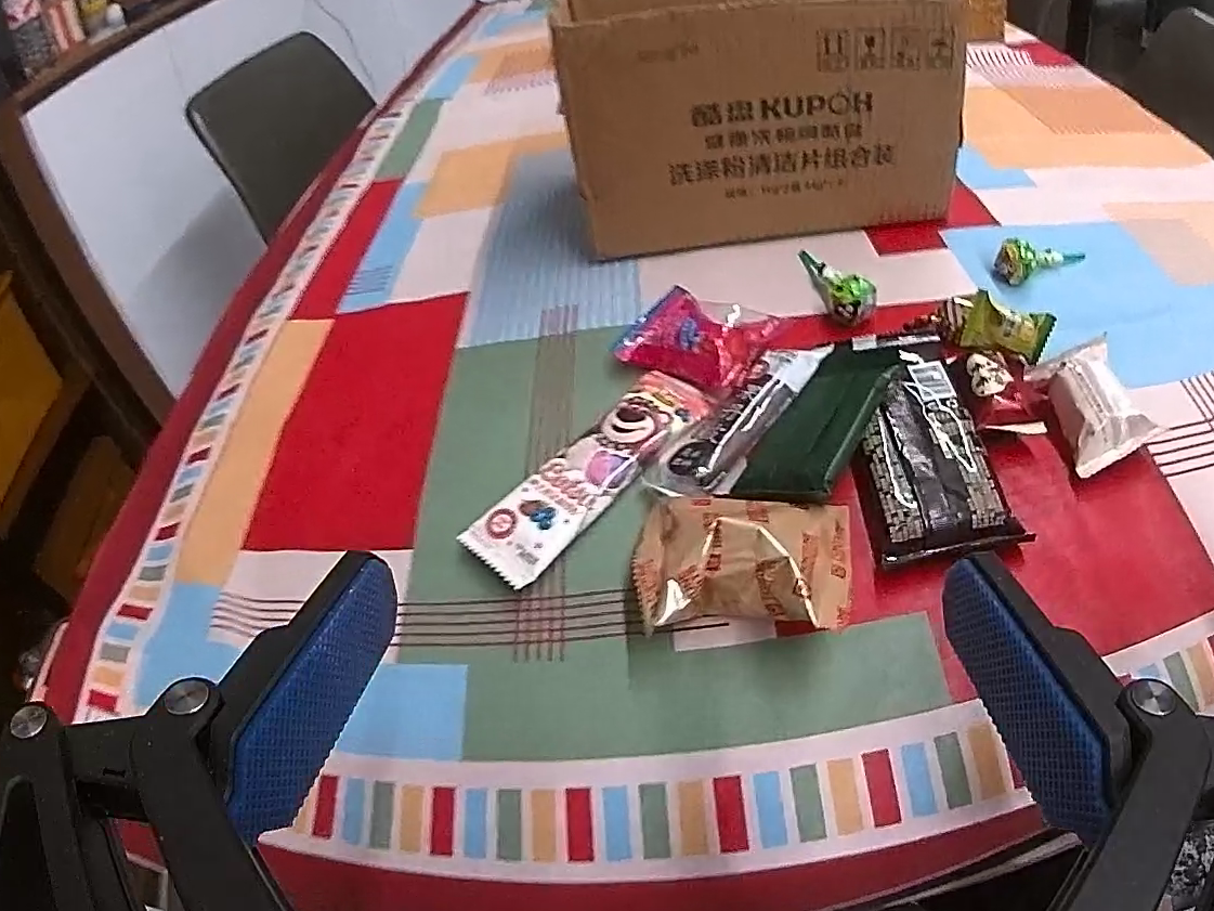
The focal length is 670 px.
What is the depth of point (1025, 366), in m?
0.28
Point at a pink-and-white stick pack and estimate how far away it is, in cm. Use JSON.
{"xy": [585, 478], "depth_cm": 27.1}
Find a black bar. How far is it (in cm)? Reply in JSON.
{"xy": [936, 469], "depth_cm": 24.9}
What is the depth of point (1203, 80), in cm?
53.8
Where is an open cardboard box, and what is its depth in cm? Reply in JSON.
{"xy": [757, 120], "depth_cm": 34.3}
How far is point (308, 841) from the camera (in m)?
0.17
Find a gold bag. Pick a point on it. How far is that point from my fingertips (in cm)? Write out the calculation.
Where the fingertips would meet: at (668, 542), depth ≈ 13.1 cm
Gold bag: at (739, 577), depth ≈ 21.2 cm
Forward = object depth − fingertip depth = 21.2 − 13.1 = 8.1 cm
Right of the fingertips ≈ 2.3 cm
Down from the fingertips ≈ 3.4 cm
Straight-line distance = √(forward² + right² + down²) = √(8.1² + 2.3² + 3.4²) = 9.1 cm
